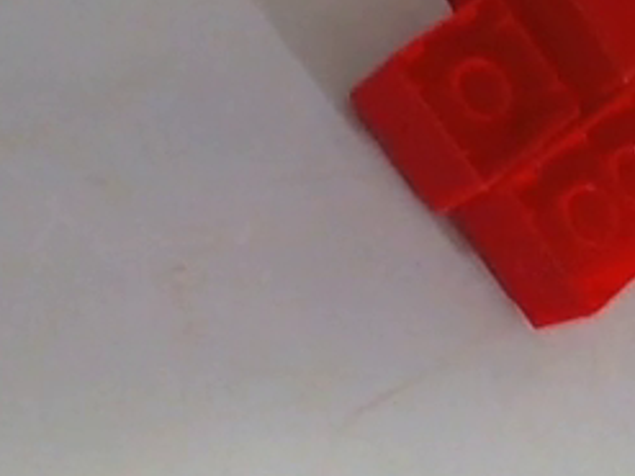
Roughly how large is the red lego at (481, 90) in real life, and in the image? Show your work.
Physical span ≈ 3.7 cm
Endpoints: (391, 156), (539, 50)
Span in the image = √((539 - 391)² + (156 - 50)²) = 182 px
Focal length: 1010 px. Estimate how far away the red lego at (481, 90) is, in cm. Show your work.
Distance from the camera = focal length × physical span / span in the image = 1010 × 3.7 / 182 = 20.5 cm
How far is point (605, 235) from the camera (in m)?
0.203
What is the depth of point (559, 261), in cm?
19.7
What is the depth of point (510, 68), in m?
0.204
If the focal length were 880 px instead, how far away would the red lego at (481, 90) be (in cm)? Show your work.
Distance from the camera = focal length × physical span / span in the image = 880 × 3.7 / 182 = 17.9 cm
